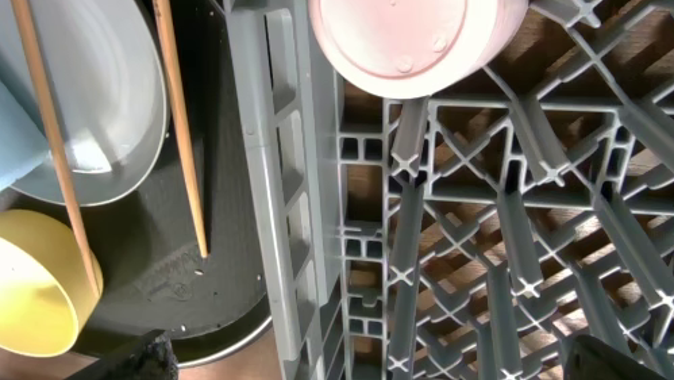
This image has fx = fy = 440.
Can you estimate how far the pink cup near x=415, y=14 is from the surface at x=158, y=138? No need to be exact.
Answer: Approx. 0.20 metres.
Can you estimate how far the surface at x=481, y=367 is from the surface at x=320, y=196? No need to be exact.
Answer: Approx. 0.15 metres.
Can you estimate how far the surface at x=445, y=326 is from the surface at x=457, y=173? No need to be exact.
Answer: Approx. 0.12 metres.
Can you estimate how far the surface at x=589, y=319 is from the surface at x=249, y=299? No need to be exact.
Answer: Approx. 0.23 metres.
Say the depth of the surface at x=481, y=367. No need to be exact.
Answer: Approx. 0.27 metres.
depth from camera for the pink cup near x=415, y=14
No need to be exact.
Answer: Approx. 0.13 metres.
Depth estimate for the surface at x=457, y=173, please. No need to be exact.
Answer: Approx. 0.25 metres.
